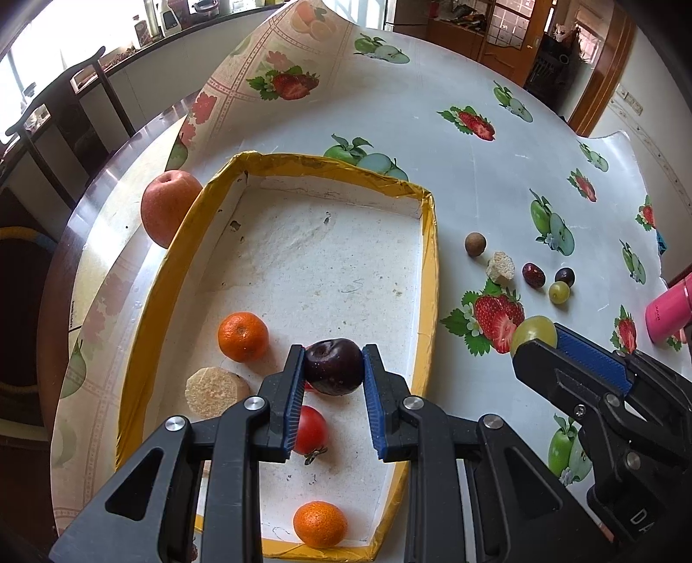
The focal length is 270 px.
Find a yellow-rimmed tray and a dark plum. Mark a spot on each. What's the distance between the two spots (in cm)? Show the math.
Yellow-rimmed tray: pixel (427, 277), depth ~ 19.1 cm
Dark plum: pixel (333, 366), depth ~ 10.9 cm
Offset across the image ~ 8.1 cm
Depth offset = 19.1 - 10.9 = 8.2 cm
Total distance = sqrt(offset across the image**2 + depth offset**2) = sqrt(8.1**2 + 8.2**2) = 11.5 cm
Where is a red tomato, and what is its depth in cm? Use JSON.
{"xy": [309, 431], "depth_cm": 14.4}
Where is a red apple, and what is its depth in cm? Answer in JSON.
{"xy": [169, 206], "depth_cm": 18.3}
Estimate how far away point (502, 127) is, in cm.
29.1
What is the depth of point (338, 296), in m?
0.212
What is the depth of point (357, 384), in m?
0.113
